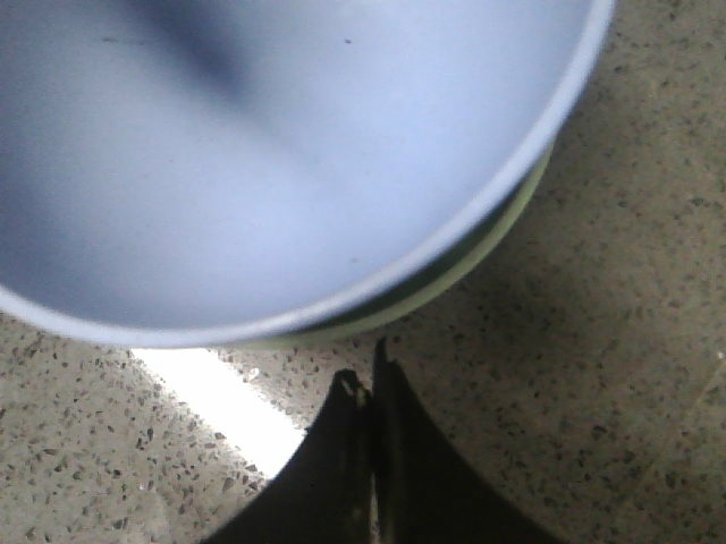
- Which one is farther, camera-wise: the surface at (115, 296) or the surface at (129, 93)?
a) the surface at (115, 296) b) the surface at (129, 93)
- b
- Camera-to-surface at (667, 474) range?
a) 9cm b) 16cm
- b
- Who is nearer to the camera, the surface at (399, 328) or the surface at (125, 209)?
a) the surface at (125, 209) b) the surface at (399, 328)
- a
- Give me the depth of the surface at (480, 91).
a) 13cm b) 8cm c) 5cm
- a
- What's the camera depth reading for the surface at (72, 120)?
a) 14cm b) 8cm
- a
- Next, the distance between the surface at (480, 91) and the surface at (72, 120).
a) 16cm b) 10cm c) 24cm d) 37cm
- b
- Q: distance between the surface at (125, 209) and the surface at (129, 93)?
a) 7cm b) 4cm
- b
